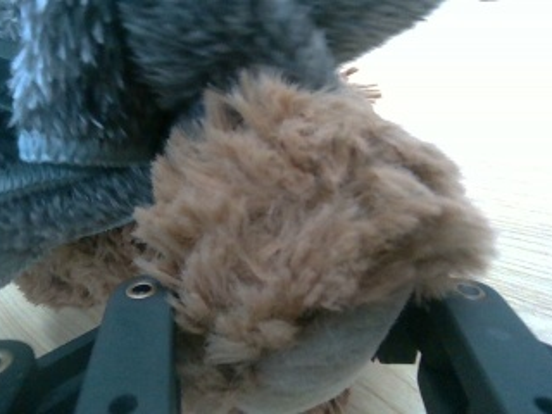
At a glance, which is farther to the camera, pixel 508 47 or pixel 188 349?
pixel 508 47

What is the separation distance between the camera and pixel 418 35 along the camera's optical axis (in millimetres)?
295

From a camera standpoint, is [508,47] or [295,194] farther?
[508,47]

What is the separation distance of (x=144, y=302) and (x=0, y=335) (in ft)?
0.67

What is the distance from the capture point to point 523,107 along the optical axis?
198 millimetres

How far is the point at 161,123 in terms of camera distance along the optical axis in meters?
0.10

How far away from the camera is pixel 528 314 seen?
0.422ft

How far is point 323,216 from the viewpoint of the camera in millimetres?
65

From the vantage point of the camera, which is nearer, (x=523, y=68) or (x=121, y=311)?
(x=121, y=311)

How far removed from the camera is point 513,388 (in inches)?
2.02

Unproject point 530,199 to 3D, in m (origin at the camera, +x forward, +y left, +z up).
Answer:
(0.159, -0.103, 0.003)

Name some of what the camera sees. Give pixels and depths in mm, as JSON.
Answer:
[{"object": "brown plush toy", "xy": [299, 233], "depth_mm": 65}]

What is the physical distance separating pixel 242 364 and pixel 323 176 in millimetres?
37

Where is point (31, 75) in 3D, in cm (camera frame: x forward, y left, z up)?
(8.0, 5.5, 3.0)

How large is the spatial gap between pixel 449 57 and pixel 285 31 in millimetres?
228

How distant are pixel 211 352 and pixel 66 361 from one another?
0.082 feet

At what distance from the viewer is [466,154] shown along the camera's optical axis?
0.620ft

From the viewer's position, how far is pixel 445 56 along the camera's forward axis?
0.851ft
